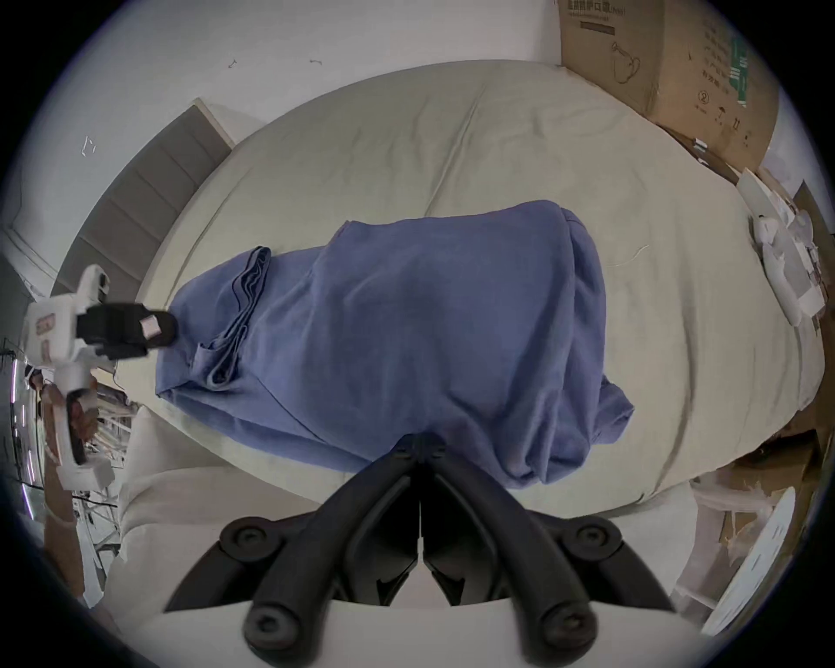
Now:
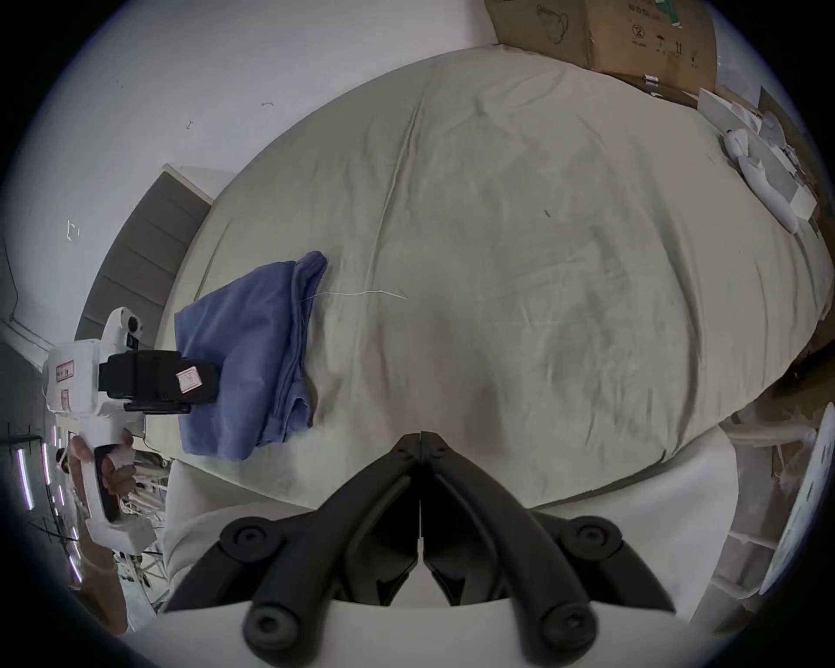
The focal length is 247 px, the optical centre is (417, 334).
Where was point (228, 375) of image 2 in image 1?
moved
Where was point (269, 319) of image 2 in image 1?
moved
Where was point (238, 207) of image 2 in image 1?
[264, 157]
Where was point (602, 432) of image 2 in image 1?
[592, 465]
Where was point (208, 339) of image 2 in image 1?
moved
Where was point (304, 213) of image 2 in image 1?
[338, 181]
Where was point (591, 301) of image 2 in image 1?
[609, 345]
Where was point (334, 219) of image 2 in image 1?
[370, 195]
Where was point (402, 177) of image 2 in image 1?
[450, 172]
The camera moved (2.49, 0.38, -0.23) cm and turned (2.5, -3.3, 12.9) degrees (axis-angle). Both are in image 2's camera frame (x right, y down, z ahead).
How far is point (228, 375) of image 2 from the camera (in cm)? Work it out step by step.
Same point in image 1: it moved, so can't triangulate
Depth by eye: about 16.6 cm
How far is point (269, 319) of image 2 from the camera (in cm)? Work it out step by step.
Same point in image 1: it moved, so can't triangulate
Depth by eye: about 17.0 cm
